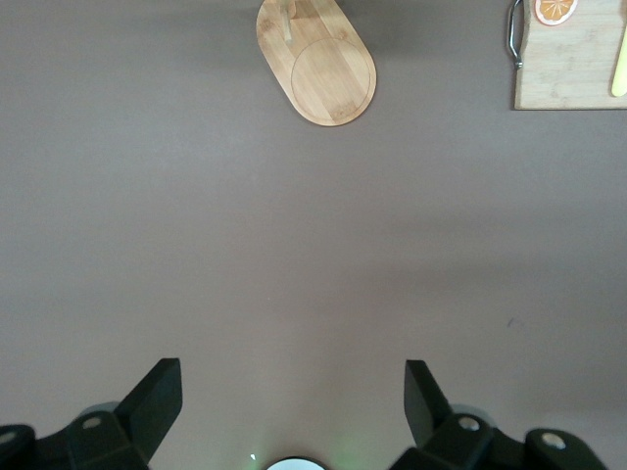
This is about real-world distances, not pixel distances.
Q1. How far is pixel [412, 58] away from pixel [56, 52]?
A1. About 0.550 m

Q2. depth of pixel [412, 58]
A2. About 0.578 m

Q3. Tell me the distance from the viewpoint to pixel [56, 52].
A3. About 0.582 m

Q4. Looking at this photo, is pixel [196, 174] or pixel [440, 398] farther from where the picture was taken?
A4. Pixel [196, 174]

